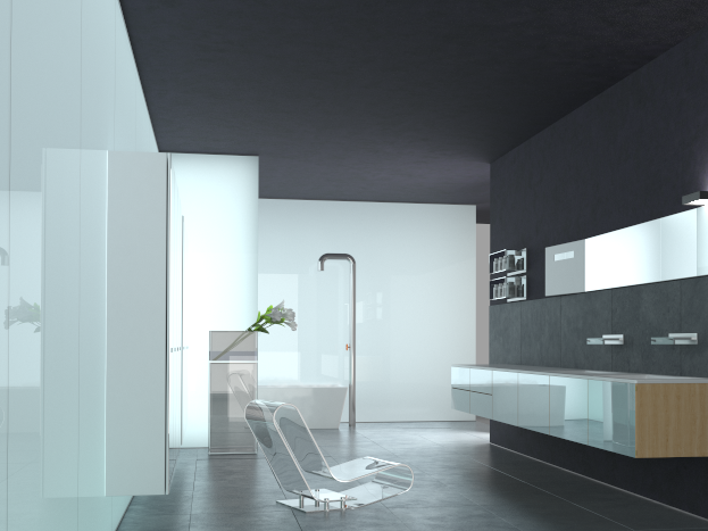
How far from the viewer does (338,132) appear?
1183 cm

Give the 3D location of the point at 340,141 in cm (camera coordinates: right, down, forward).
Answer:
(-16, -149, 1235)

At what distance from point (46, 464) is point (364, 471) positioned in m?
4.42

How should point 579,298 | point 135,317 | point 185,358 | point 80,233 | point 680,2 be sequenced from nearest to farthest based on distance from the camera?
point 80,233
point 135,317
point 680,2
point 579,298
point 185,358

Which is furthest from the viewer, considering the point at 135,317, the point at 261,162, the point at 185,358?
the point at 261,162

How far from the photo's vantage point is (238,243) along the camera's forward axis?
43.2ft

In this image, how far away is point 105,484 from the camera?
6.46 m

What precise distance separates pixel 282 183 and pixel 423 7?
8340mm

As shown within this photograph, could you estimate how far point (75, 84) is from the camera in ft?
16.7

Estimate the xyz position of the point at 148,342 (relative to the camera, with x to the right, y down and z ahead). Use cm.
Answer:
(-132, 50, 657)

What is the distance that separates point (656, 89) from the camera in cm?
859

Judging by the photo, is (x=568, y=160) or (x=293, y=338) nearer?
(x=568, y=160)

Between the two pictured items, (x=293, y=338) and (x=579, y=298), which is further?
(x=293, y=338)

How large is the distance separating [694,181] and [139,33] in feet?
14.9

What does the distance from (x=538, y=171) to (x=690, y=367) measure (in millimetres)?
4397

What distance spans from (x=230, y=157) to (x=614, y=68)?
580 cm

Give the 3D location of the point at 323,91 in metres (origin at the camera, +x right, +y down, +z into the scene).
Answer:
(-0.29, -1.68, 9.95)

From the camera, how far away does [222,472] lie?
1046 centimetres

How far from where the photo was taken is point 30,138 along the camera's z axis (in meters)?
3.81

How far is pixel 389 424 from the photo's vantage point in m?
16.6

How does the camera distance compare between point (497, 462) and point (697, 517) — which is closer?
point (697, 517)

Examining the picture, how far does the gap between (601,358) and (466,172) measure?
17.7ft

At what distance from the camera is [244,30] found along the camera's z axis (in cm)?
808
